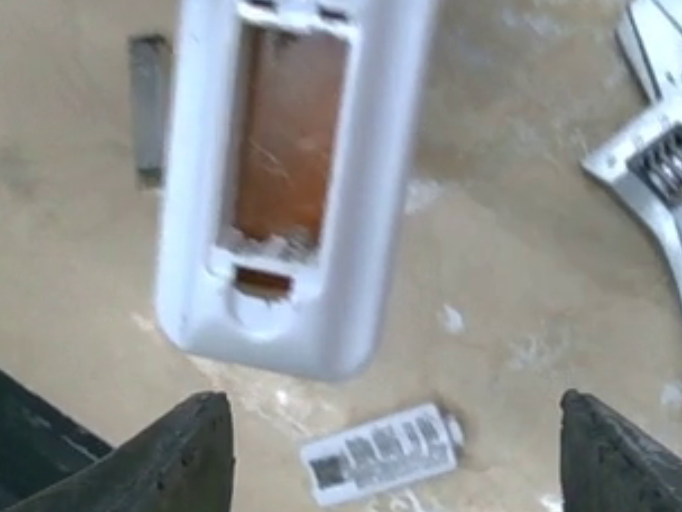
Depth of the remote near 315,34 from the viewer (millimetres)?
182 mm
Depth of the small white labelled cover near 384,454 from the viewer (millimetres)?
338 mm
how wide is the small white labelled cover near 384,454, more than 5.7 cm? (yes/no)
no
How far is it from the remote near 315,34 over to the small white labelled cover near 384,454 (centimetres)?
19.2 cm
